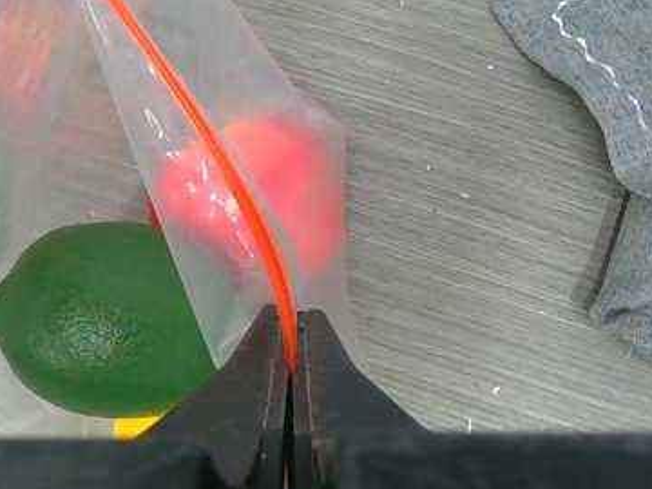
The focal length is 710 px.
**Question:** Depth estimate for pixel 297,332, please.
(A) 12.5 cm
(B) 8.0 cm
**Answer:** (A) 12.5 cm

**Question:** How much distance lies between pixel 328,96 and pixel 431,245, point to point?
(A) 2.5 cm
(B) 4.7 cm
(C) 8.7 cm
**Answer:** (C) 8.7 cm

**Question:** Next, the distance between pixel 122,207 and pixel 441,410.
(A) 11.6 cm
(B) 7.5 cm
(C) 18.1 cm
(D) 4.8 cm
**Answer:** (C) 18.1 cm

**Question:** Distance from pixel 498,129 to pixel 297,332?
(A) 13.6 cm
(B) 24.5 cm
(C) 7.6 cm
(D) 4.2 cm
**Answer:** (B) 24.5 cm

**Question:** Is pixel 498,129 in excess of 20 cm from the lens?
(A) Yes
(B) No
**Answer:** (A) Yes

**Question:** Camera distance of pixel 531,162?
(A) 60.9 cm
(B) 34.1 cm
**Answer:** (B) 34.1 cm

